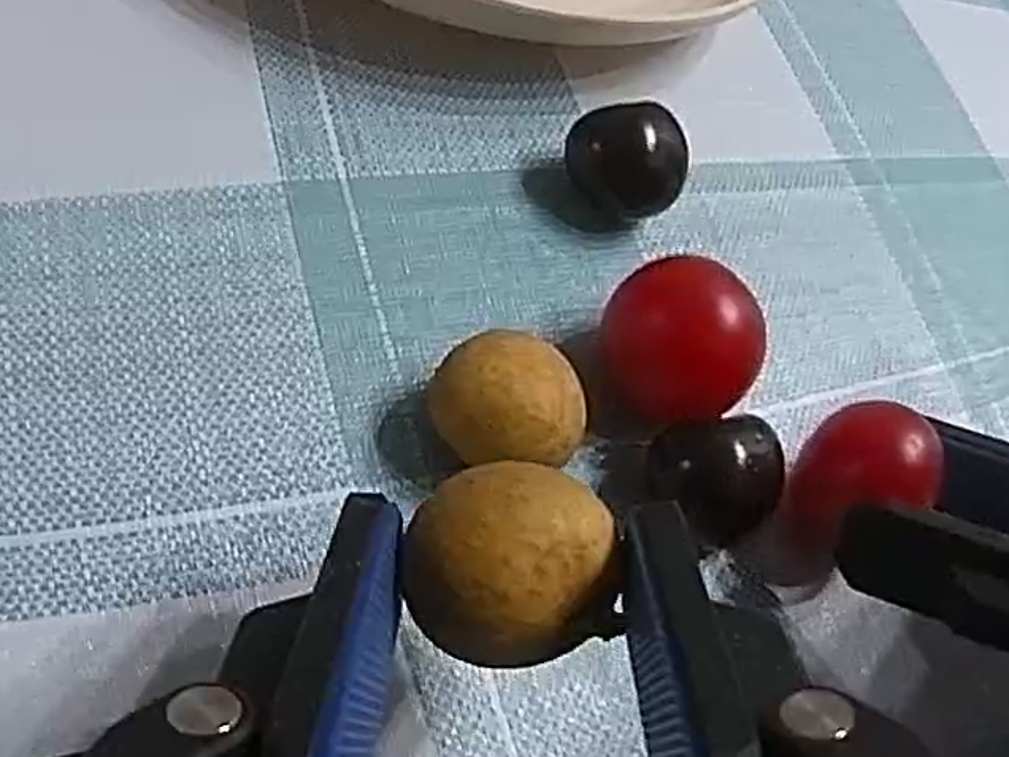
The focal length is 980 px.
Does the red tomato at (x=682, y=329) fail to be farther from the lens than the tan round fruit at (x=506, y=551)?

no

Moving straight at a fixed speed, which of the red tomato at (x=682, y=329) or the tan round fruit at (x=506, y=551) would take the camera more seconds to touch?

the red tomato

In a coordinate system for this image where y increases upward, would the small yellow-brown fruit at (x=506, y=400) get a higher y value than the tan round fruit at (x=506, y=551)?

yes

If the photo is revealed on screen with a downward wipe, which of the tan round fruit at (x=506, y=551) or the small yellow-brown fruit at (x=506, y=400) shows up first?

the small yellow-brown fruit

